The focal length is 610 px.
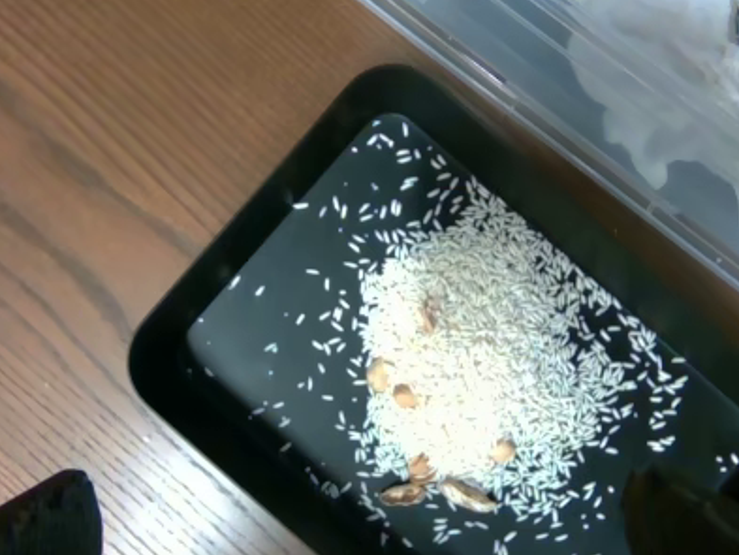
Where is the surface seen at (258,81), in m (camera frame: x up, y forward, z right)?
(0.097, 0.305, -0.055)

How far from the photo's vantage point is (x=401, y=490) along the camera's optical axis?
0.298m

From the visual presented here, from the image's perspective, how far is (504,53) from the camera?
0.974 ft

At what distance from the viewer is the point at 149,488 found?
301 mm

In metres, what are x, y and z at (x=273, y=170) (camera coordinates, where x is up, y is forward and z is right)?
(0.053, 0.303, -0.048)

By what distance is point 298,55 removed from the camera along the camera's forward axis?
0.305m

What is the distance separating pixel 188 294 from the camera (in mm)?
292

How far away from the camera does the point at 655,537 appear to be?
3.46 inches

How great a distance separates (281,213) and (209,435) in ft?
0.367

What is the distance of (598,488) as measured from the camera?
29.8 centimetres

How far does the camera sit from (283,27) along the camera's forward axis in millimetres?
305

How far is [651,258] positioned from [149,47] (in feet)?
0.889

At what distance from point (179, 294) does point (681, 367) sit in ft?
0.807

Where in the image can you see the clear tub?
[542, 78]

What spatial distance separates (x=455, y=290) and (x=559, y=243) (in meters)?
0.055
